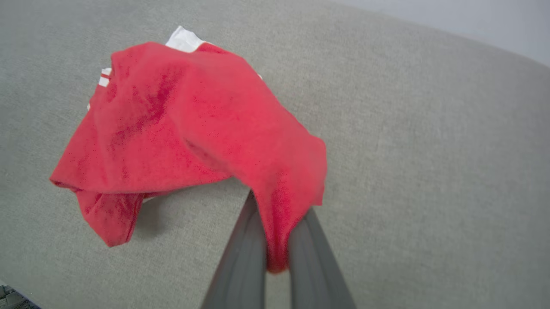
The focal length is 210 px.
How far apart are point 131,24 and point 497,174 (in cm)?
47.9

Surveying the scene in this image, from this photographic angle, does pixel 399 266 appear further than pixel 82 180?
Yes

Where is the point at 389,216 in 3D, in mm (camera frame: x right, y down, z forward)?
(104, 58, 185)

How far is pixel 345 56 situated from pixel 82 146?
0.28m

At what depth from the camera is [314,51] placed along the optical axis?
10.33 inches

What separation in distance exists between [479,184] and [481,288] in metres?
0.09

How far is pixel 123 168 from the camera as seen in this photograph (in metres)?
0.13

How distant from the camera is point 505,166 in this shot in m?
0.21

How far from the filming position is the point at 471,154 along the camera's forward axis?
21.0cm

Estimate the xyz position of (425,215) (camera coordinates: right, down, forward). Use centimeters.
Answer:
(13.7, 5.8, 18.5)

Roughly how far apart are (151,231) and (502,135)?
382mm

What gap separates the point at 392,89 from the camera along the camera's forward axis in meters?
0.24

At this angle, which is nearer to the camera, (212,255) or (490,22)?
(212,255)

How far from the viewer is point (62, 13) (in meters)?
0.30

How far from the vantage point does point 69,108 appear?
230mm

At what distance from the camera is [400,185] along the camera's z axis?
195 mm

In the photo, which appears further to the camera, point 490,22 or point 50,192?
point 490,22

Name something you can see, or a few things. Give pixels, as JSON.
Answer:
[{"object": "cloth", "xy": [193, 128]}]
